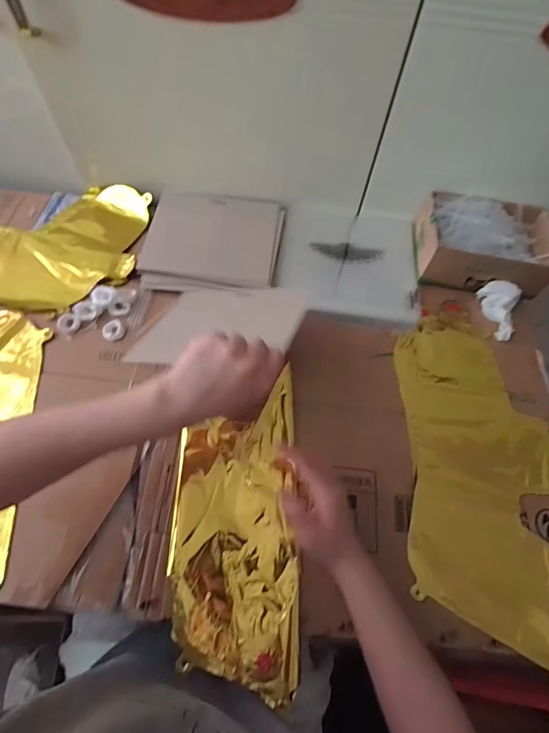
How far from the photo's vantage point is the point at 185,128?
587 mm

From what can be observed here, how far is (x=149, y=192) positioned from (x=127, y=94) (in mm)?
129

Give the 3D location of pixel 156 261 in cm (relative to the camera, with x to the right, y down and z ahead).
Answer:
(-18.0, -16.0, 57.8)

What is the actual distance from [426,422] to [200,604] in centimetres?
33.3

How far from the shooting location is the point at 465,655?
1.904ft

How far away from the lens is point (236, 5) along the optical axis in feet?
1.36

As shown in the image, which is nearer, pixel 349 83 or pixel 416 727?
pixel 416 727

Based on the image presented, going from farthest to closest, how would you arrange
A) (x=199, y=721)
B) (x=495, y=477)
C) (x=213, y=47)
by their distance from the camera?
(x=213, y=47)
(x=495, y=477)
(x=199, y=721)

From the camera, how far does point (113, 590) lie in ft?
1.31

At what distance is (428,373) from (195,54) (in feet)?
1.80

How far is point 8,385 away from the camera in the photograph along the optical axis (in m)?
0.52

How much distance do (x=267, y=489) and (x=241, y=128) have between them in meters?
0.55

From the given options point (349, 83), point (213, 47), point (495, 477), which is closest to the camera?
point (495, 477)

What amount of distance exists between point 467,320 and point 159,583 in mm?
527

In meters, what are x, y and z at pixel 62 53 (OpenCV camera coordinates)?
(-0.261, -0.385, 0.468)

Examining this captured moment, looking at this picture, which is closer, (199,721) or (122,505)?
(199,721)

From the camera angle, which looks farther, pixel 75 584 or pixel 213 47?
pixel 213 47

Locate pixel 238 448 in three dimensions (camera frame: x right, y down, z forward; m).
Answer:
(-0.043, 0.098, 0.456)

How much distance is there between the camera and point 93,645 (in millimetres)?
531

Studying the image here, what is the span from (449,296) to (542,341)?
856 millimetres

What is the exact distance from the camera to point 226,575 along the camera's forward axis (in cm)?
40.2

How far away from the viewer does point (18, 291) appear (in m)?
0.60

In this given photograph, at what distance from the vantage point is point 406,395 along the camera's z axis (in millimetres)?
499
